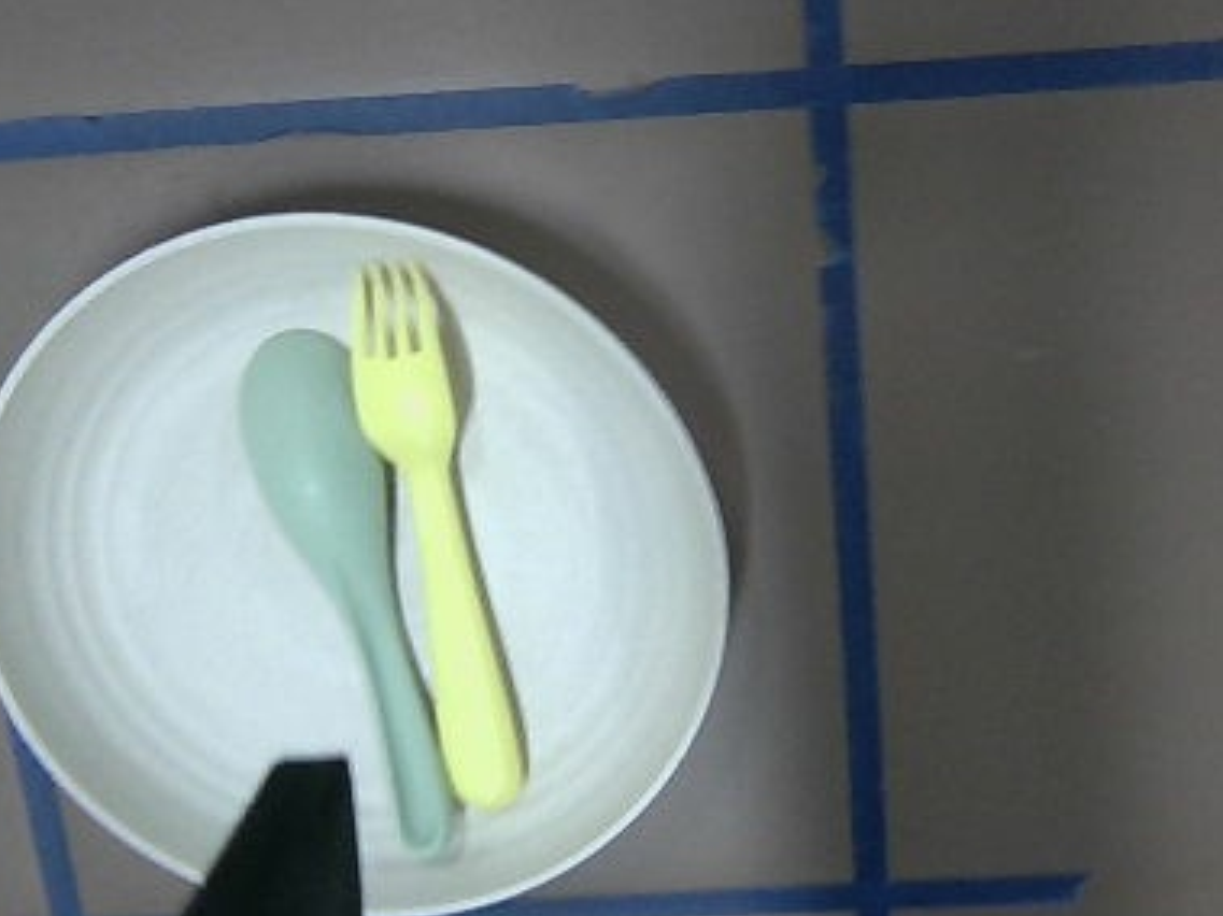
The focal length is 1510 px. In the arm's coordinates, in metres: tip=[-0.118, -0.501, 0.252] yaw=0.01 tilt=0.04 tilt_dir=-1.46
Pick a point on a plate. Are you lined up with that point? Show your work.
Plate: pixel (124, 595)
Where the gripper would land: (757, 337)
Error right in the image: about -0.176 m
Error up in the image: about -0.068 m
Image right, in the arm's axes = (cos(yaw), sin(yaw)) = (cos(0.01), sin(0.01)) = (1.000, 0.010)
Image up, in the arm's axes = (-sin(yaw), cos(yaw)) = (-0.010, 1.000)
Move = error right * image right + error up * image up = -0.176 * (1.000, 0.010) + (-0.068) * (-0.010, 1.000) = (-0.175, -0.070) m
New position = tip + move = (-0.118, -0.501) + (-0.175, -0.070) = (-0.293, -0.571) m
Distance to move = sqrt((-0.175)^2 + (-0.070)^2) = 0.188 m
Lined up (within 0.02 m)? 0.188 >= 0.02, so no
